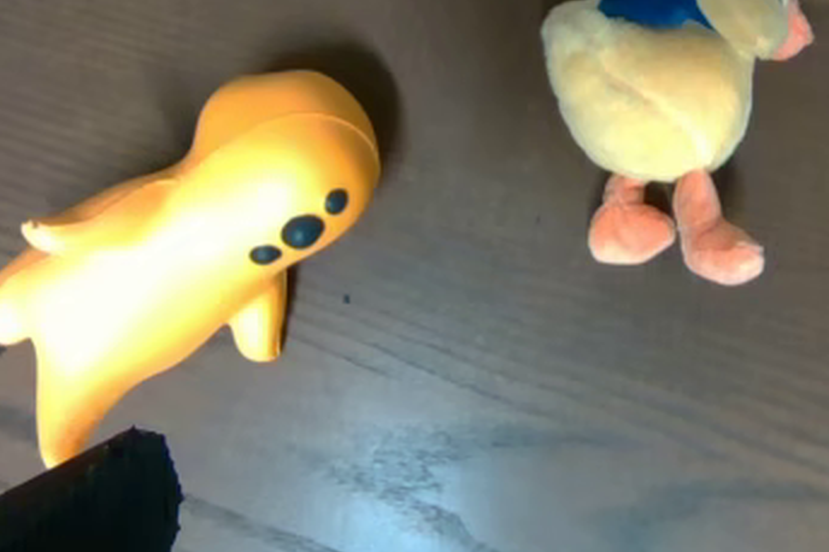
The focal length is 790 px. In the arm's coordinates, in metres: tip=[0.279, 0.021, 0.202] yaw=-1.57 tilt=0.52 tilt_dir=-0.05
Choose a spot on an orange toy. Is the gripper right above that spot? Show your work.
Orange toy: at (155, 266)
Spot straight below the gripper: (512, 318)
Error right in the picture ≈ -0.113 m
Error up in the picture ≈ 0.021 m
Picture right, in the arm's axes = (cos(yaw), sin(yaw)) = (cos(-1.57), sin(-1.57)) = (0.001, -1.000)
Picture up, in the arm's axes = (-sin(yaw), cos(yaw)) = (1.000, 0.001)
Move = error right × picture right + error up × picture up = -0.113 × (0.001, -1.000) + 0.021 × (1.000, 0.001) = (0.021, 0.113) m
Target = tip + move = (0.279, 0.021) + (0.021, 0.113) = (0.300, 0.134) m
Length of the move = √(0.021² + 0.113²) = 0.115 m
Lined up (within 0.02 m)? 0.115 ≥ 0.02, so no
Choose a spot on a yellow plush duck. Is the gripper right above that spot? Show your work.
Yellow plush duck: at (654, 49)
Spot straight below the gripper: (512, 318)
Error right in the picture ≈ 0.043 m
Error up in the picture ≈ 0.092 m
Picture right, in the arm's axes = (cos(yaw), sin(yaw)) = (cos(-1.57), sin(-1.57)) = (0.001, -1.000)
Picture up, in the arm's axes = (-sin(yaw), cos(yaw)) = (1.000, 0.001)
Move = error right × picture right + error up × picture up = 0.043 × (0.001, -1.000) + 0.092 × (1.000, 0.001) = (0.092, -0.043) m
Target = tip + move = (0.279, 0.021) + (0.092, -0.043) = (0.371, -0.022) m
Length of the move = √(0.092² + (-0.043)²) = 0.102 m
Lined up (within 0.02 m)? 0.102 ≥ 0.02, so no
